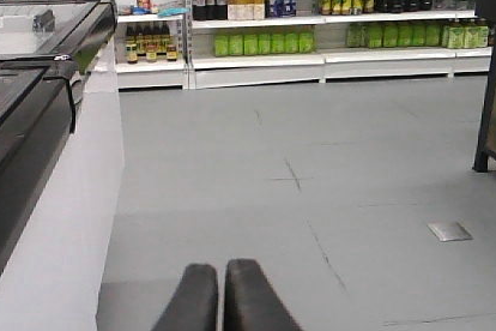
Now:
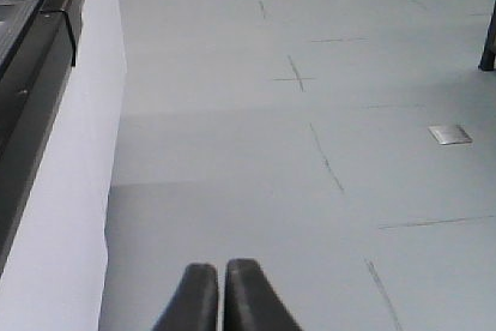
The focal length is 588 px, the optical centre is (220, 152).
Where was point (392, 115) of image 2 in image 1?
[390, 213]
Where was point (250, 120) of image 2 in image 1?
[248, 218]
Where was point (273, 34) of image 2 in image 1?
[269, 138]
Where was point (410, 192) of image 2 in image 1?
[413, 288]
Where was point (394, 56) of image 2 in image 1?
[389, 159]
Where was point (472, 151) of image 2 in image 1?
[473, 248]
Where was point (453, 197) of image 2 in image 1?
[458, 293]
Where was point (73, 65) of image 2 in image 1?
[72, 130]
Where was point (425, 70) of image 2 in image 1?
[420, 171]
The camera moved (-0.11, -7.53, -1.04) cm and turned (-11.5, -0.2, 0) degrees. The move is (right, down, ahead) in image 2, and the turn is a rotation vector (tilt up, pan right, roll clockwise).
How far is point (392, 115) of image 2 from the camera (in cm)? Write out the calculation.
Match in image 1: (390, 213)
Lens distortion: small
With the camera's turn undone = (390, 213) rotated by (11.5, 0.2, 0) degrees = (392, 95)
Disparity in y = 95 - 115 = -20 px
Pixels from centre = 95 - 152 = -57 px
Depth = (focal length * move down - pixels from centre * move ahead) / disparity = (588 * (-7.53) - (-57) * (-1.04)) / (-20) = (-4427.64 - 59.28) / (-20) = -4486.92 / (-20) = 224.3 cm
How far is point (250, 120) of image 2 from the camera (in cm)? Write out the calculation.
Match in image 1: (248, 218)
Lens distortion: small
With the camera's turn undone = (248, 218) rotated by (11.5, 0.2, 0) degrees = (250, 100)
Disparity in y = 100 - 120 = -20 px
Pixels from centre = 100 - 152 = -52 px
Depth = (focal length * move down - pixels from centre * move ahead) / disparity = (588 * (-7.53) - (-52) * (-1.04)) / (-20) = (-4427.64 - 54.08) / (-20) = -4481.72 / (-20) = 224.1 cm
